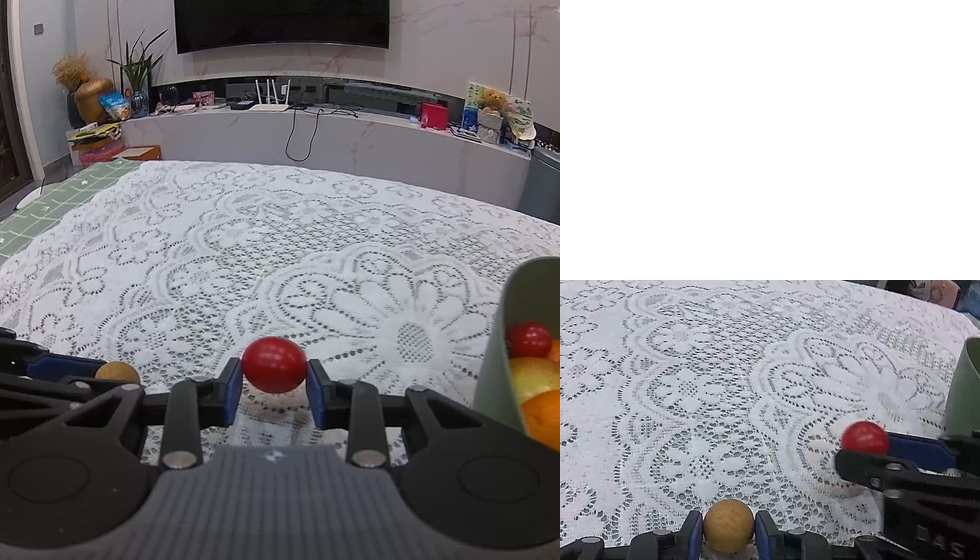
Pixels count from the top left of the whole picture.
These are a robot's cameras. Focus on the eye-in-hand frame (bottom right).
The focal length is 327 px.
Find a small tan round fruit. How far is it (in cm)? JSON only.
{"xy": [729, 531], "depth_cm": 14.4}
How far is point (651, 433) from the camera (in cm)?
21.4
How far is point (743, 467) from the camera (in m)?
0.208
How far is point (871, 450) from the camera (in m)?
0.175
